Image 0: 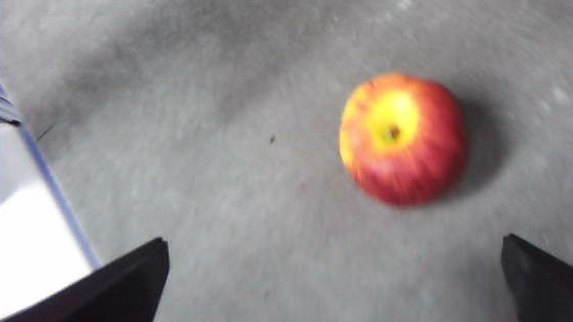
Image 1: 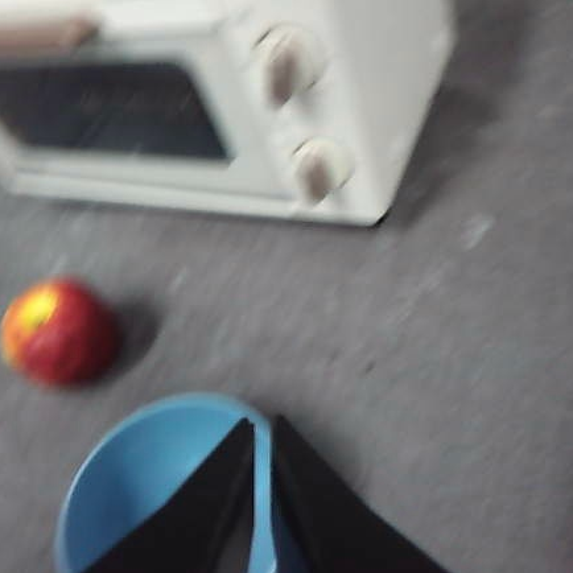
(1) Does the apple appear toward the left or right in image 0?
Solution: right
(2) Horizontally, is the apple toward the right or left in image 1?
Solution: left
